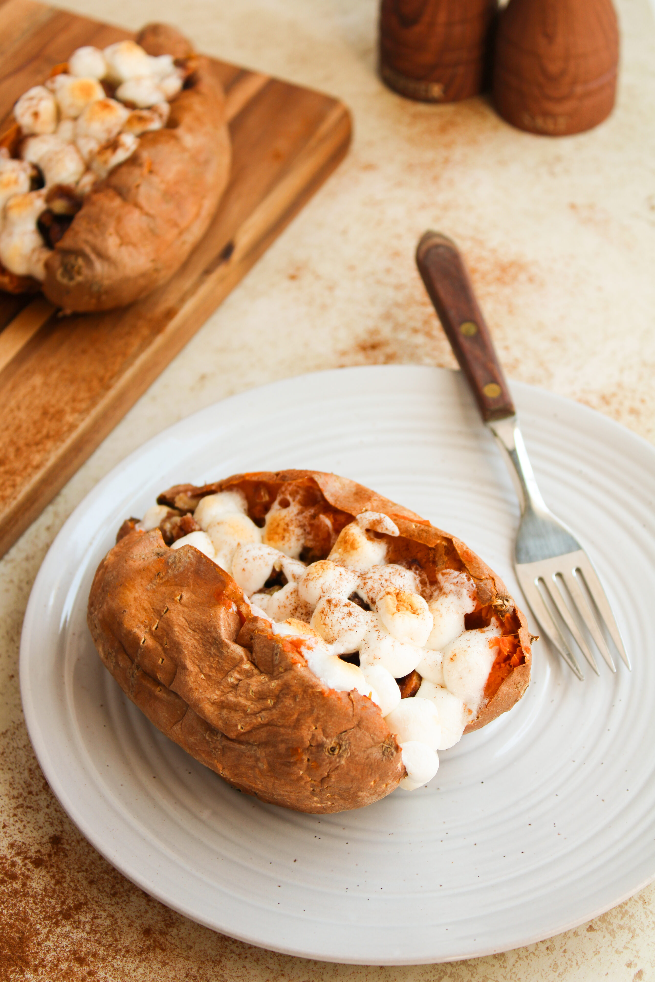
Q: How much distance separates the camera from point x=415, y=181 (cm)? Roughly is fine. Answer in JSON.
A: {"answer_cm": 66}
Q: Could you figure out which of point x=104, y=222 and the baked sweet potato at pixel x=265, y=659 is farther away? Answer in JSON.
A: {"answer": "point x=104, y=222"}
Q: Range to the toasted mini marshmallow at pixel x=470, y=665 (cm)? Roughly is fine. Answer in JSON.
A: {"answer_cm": 40}
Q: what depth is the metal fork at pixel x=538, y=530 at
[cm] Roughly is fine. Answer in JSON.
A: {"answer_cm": 48}
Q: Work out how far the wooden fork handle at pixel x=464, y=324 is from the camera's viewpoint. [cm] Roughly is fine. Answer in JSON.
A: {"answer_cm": 52}
